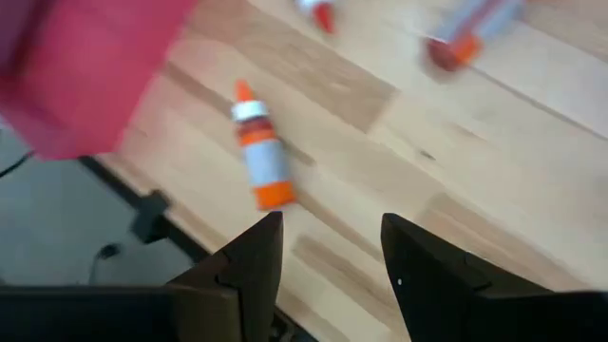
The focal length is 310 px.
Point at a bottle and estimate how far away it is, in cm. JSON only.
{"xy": [258, 139], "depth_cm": 26.5}
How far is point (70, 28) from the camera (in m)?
0.355
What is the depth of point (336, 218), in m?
0.282
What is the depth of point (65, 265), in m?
1.514
